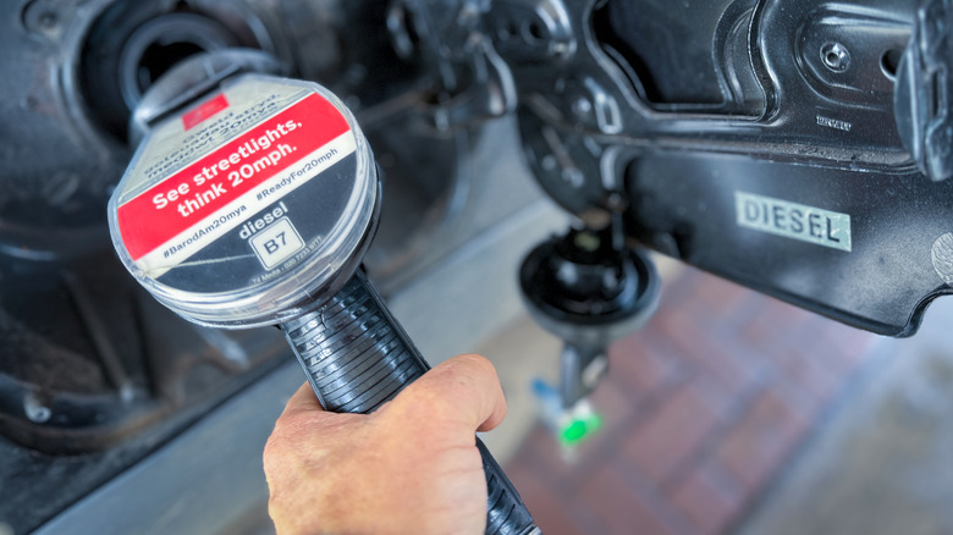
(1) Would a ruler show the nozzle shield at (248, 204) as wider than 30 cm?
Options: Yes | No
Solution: No
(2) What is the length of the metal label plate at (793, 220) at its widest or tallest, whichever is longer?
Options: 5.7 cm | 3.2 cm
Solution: 5.7 cm
